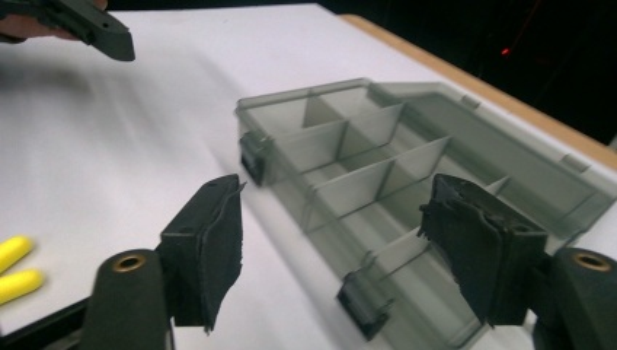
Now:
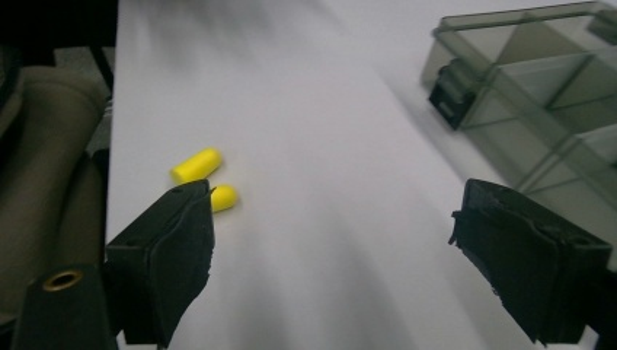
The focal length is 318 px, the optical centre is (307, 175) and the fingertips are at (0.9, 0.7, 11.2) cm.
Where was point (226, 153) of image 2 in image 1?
[39, 237]
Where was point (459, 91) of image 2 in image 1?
[251, 157]
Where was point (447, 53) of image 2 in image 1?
[244, 127]
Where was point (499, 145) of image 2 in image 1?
[295, 194]
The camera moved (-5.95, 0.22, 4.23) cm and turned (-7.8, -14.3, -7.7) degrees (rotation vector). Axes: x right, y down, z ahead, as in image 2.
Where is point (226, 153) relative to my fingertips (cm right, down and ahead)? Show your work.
Match in image 1: (39, 237)
Lens distortion: small
With the camera's turn undone = (39, 237) rotated by (7.8, 14.3, 7.7) degrees = (153, 161)
Shift in x = 153 - 226 = -73 px
Pixels from centre = 153 - 307 = -154 px
Depth = (focal length * move right - pixels from centre * move ahead) / shift = (318 * (-5.95) - (-154) * 4.23) / (-73) = (-1892.1 - (-651.42)) / (-73) = -1240.68 / (-73) = 17.0 cm
Right of the camera = (x - centre x) * depth / focal length = (226 - 307) * 17.0 / 318 = -4.3 cm
Down from the camera = (y - centre y) * depth / focal length = (153 - 175) * 17.0 / 318 = -1.2 cm
Offset = (right, down, depth) - fingertips = (-4.3, -1.2, 17.0) - (0.9, 0.7, 11.2) = (-5.2, -1.9, 5.8) cm
Between the fingers? no
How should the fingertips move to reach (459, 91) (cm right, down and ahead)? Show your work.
Match in image 1: (251, 157)
Lens distortion: small
With the camera's turn undone = (251, 157) rotated by (7.8, 14.3, 7.7) degrees = (336, 111)
Shift in x = 336 - 459 = -123 px
Pixels from centre = 336 - 307 = 29 px
Depth = (focal length * move right - pixels from centre * move ahead) / shift = (318 * (-5.95) - 29 * 4.23) / (-123) = (-1892.1 - 122.67) / (-123) = -2014.77 / (-123) = 16.4 cm
Right of the camera = (x - centre x) * depth / focal length = (459 - 307) * 16.4 / 318 = 7.8 cm
Down from the camera = (y - centre y) * depth / focal length = (91 - 175) * 16.4 / 318 = -4.3 cm
Offset = (right, down, depth) - fingertips = (7.8, -4.3, 16.4) - (0.9, 0.7, 11.2) = (6.9, -5.0, 5.2) cm
Between the fingers? no
